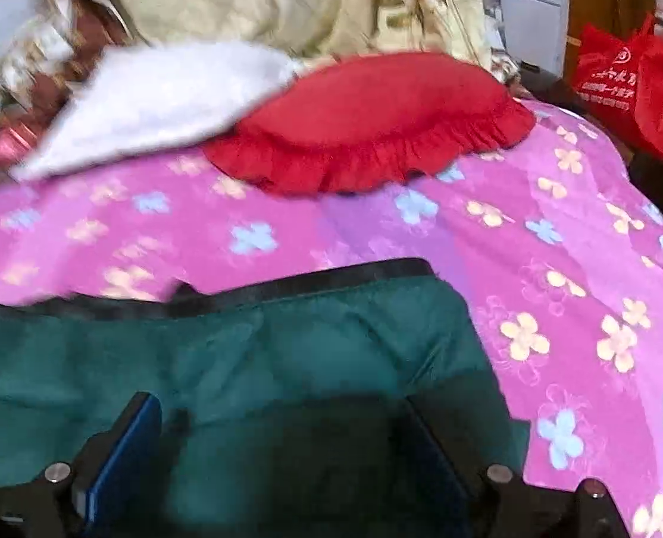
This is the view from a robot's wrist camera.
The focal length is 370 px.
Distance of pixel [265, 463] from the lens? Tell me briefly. The camera is 102 millimetres from pixel [265, 463].
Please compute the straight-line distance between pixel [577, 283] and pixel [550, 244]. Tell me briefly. About 51 millimetres.
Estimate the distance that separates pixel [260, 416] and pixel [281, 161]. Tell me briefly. roughly 274 millimetres
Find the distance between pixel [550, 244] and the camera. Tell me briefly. Close to 283 millimetres.
